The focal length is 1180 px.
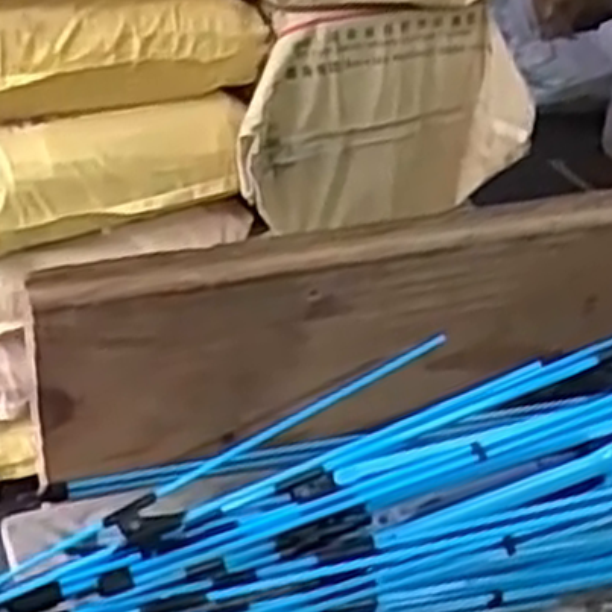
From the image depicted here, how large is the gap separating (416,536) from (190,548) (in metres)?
0.087

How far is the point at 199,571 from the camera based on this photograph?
15.35 inches

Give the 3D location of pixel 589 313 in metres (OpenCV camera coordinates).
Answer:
(0.127, 0.003, 0.534)

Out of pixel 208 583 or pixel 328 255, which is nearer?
pixel 208 583

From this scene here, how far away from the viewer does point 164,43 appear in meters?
1.349

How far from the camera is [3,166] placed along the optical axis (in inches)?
52.84

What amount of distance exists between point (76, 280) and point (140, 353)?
0.123ft

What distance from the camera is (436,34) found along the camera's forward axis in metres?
1.473

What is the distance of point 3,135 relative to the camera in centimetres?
133.6

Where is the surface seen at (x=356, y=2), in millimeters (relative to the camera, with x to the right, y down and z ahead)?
(60, -364, 1393)

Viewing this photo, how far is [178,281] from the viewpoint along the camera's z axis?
43.8 cm

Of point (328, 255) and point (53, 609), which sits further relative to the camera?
point (328, 255)

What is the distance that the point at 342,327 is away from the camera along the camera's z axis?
0.480 metres

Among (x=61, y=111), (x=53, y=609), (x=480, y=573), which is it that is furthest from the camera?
(x=61, y=111)

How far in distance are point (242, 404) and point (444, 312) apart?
0.307 ft

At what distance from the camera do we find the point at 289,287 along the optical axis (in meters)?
0.455

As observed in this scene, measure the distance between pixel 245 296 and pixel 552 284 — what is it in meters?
0.144

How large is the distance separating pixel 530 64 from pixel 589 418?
2.238 meters

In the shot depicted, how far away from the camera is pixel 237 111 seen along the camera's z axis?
1.435 m

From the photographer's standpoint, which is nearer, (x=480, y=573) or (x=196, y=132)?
(x=480, y=573)

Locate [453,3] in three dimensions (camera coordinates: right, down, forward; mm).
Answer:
(183, -375, 1448)

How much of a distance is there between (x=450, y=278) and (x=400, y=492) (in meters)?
0.098

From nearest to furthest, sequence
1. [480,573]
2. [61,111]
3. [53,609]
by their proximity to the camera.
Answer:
[53,609] → [480,573] → [61,111]
